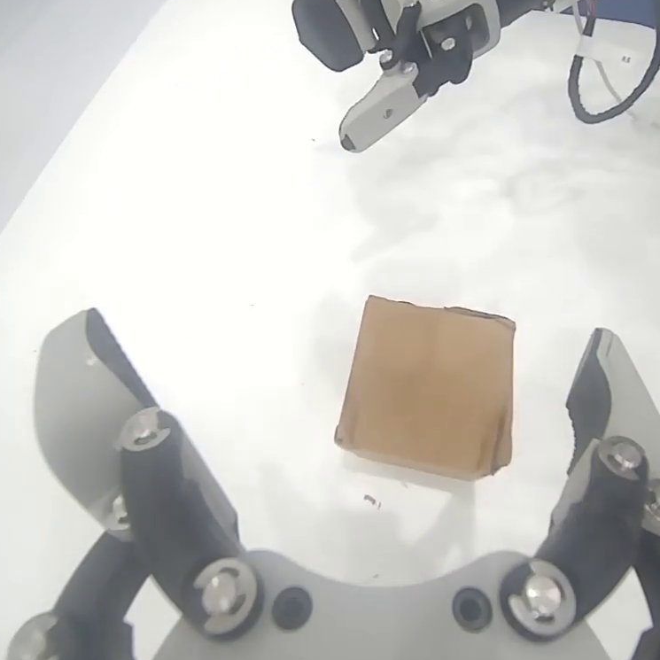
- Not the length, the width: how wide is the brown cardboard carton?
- My estimate is 8.1 centimetres.
